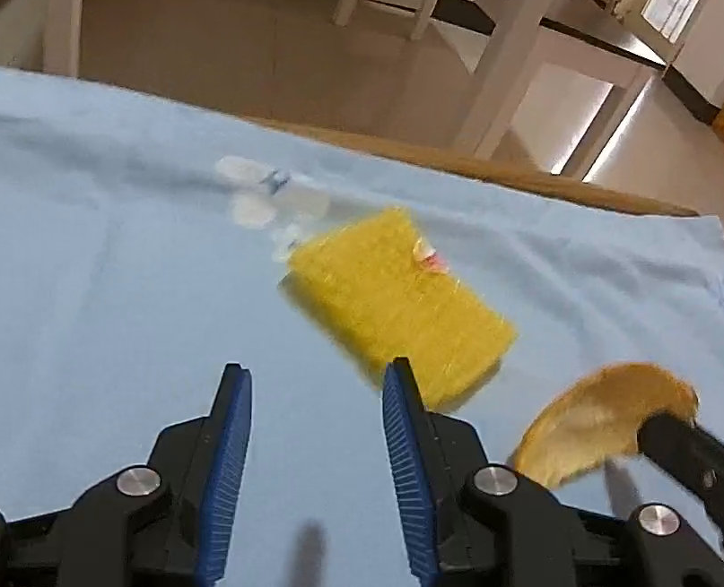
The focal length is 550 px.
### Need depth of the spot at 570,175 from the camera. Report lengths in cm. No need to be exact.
102 centimetres

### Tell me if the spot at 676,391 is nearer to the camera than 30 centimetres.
yes

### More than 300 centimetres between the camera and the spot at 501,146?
no

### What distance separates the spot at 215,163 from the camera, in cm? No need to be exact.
22 centimetres

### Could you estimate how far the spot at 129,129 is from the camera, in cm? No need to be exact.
21 centimetres

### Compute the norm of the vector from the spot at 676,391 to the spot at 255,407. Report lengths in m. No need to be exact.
0.15 metres

